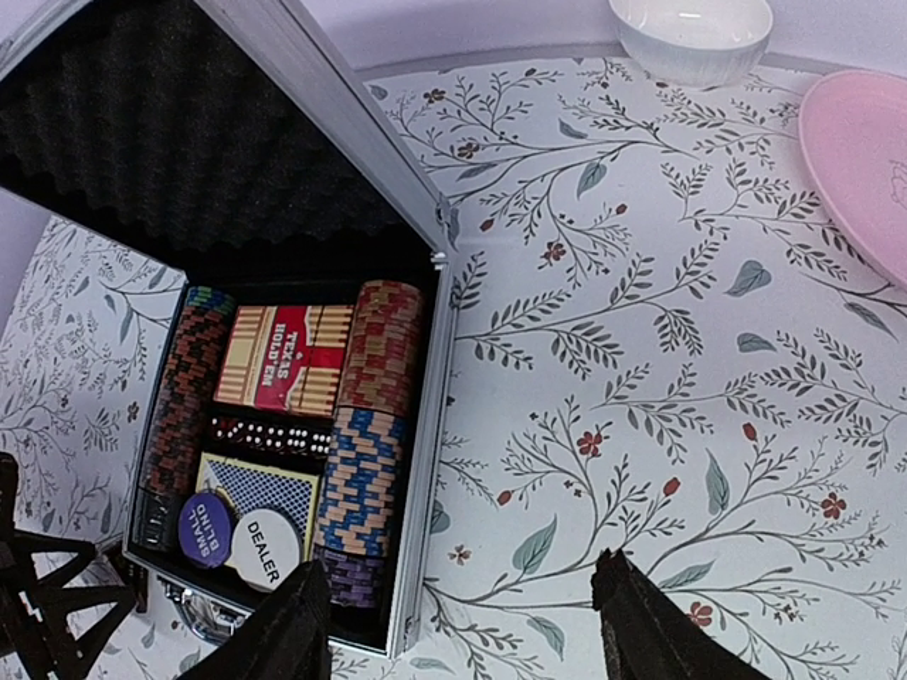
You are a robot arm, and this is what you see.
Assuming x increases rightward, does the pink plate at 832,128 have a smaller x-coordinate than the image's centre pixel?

No.

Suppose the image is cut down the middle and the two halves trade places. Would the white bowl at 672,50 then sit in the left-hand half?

Yes.

